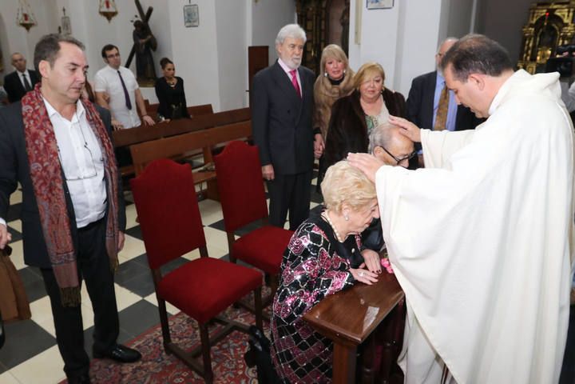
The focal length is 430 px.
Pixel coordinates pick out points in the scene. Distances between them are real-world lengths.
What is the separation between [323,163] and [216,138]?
2247 millimetres

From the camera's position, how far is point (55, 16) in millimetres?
10883

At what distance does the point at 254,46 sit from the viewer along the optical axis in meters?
7.78

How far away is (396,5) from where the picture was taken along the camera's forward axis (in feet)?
16.1

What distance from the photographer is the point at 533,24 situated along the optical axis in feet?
25.2

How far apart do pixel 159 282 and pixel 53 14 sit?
11.2m

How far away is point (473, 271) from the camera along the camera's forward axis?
1.49 metres

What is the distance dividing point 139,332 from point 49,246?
1.09 m

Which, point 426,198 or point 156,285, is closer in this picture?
point 426,198

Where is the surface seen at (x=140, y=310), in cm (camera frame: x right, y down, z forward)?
(-103, 82, 298)

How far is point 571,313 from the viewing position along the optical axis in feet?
9.55

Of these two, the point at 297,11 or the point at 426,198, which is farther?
the point at 297,11

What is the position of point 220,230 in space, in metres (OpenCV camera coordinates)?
(-0.67, 0.39, 4.32)

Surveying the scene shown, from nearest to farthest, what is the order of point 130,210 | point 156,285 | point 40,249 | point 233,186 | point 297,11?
point 40,249 → point 156,285 → point 233,186 → point 130,210 → point 297,11

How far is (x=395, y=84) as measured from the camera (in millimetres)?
5180

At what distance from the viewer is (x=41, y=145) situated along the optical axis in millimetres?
1805

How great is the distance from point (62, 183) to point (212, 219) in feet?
9.10

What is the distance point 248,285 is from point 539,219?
4.74ft

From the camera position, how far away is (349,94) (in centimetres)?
337

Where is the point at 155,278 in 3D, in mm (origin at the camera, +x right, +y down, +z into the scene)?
(-719, 467, 2326)

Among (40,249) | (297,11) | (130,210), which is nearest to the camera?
(40,249)

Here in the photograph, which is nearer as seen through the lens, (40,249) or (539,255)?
(539,255)

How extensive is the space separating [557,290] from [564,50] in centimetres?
373
